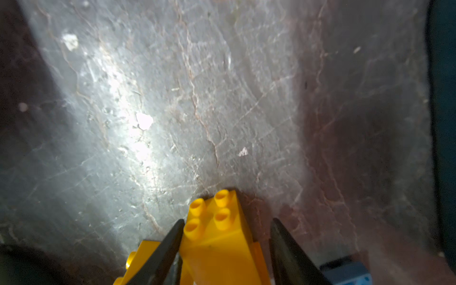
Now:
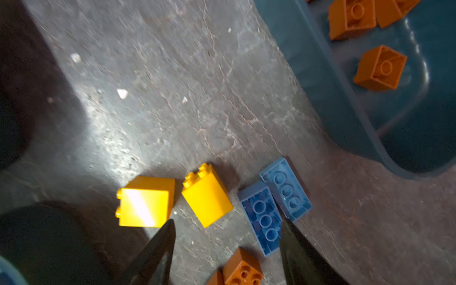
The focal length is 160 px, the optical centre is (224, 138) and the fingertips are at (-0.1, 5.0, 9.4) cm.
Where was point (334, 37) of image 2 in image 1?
out of view
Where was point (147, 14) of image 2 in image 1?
out of view
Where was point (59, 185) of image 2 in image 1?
[33, 229]
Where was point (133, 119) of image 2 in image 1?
[154, 164]
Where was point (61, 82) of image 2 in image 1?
[43, 81]
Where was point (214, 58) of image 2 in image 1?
[312, 94]
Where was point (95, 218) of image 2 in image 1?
[82, 276]
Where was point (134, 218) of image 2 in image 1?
out of view
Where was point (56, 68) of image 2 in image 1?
[35, 54]
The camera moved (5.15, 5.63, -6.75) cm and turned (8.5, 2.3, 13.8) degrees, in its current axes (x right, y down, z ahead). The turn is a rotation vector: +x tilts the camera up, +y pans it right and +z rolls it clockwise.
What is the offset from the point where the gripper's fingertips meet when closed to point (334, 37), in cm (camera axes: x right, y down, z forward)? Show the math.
Same point in image 1: out of view, so can't triangulate
Estimated depth ≈ 16.2 cm
Right of the camera ≈ 11.1 cm
Down from the camera ≈ -9.6 cm
Offset = (right, down, depth) − fingertips = (11.1, -9.6, 16.2) − (-0.1, 5.0, 9.4) = (11.2, -14.6, 6.8) cm
Would closing now pinch that exact spot? no
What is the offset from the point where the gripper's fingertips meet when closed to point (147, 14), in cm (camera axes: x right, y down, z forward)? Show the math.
Same point in image 1: out of view, so can't triangulate
Estimated depth ≈ 15.2 cm
Right of the camera ≈ -7.4 cm
Down from the camera ≈ -11.0 cm
Offset = (right, down, depth) − fingertips = (-7.4, -11.0, 15.2) − (-0.1, 5.0, 9.4) = (-7.3, -16.0, 5.8) cm
Would closing now pinch that exact spot? no
